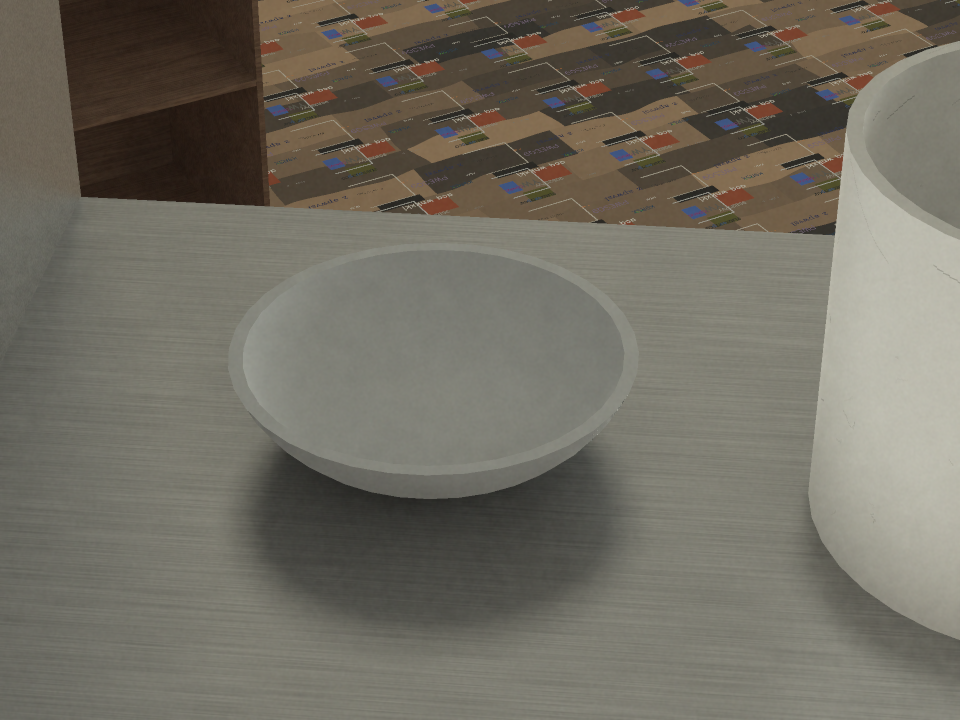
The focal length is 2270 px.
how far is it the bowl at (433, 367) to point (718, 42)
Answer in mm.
About 2651 mm.

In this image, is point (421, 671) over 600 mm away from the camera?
No.

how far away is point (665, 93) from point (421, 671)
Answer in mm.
About 2591 mm.

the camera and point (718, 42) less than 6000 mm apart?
Yes.

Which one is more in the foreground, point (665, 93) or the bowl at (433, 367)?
The bowl at (433, 367).

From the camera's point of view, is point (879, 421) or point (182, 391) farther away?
Point (182, 391).

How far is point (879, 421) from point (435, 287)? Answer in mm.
About 122 mm.

